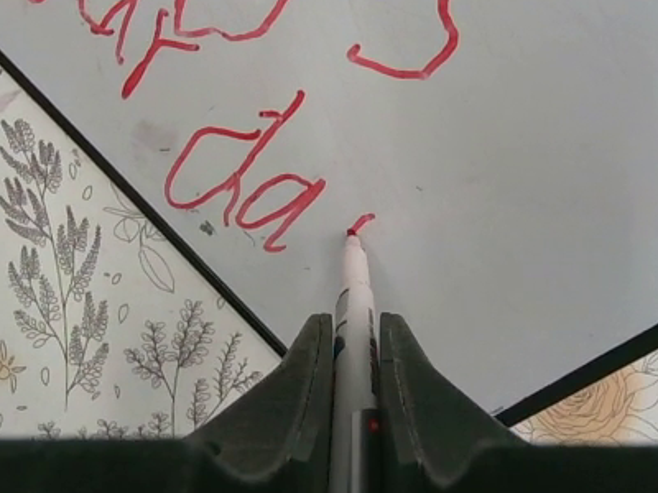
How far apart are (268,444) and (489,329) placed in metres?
0.125

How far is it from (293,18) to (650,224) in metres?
0.104

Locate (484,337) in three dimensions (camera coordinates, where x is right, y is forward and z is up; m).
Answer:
(0.046, 0.190, -0.027)

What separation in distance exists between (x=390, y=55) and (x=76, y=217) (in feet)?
0.478

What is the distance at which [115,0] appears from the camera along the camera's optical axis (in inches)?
7.95

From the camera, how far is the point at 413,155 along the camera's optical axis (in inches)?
6.81

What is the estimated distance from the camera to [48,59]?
0.768 ft

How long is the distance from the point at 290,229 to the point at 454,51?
8.2 centimetres

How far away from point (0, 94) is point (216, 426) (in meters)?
0.217

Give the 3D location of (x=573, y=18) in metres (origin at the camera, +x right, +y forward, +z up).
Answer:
(0.053, 0.138, 0.050)

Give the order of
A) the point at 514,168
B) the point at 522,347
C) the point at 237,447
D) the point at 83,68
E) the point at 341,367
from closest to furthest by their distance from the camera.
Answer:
the point at 237,447
the point at 341,367
the point at 514,168
the point at 522,347
the point at 83,68

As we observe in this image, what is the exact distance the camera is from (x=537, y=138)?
15.4cm

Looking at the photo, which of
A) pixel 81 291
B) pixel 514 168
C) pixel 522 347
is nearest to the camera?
pixel 514 168

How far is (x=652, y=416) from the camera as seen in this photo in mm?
243

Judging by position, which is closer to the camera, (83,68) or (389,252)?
(389,252)

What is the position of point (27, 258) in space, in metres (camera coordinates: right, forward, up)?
(-0.113, 0.249, -0.005)

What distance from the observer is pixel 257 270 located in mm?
229

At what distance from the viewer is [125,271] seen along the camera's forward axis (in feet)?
0.814

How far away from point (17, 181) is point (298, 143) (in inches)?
4.90

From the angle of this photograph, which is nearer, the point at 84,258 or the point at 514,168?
the point at 514,168

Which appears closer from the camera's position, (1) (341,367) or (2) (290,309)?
(1) (341,367)

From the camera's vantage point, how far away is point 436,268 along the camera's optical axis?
18.7 centimetres

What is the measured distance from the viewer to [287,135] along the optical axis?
0.629 ft
